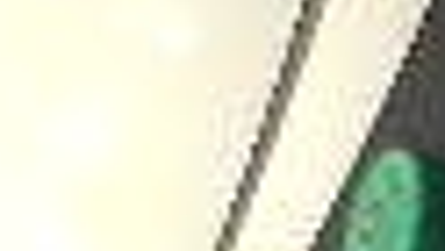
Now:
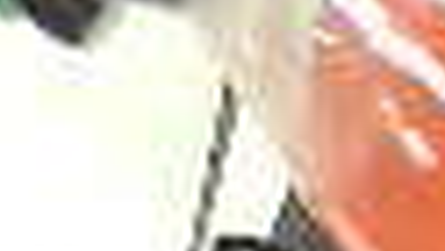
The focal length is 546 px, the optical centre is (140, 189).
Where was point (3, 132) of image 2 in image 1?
[14, 224]
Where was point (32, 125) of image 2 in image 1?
[43, 221]
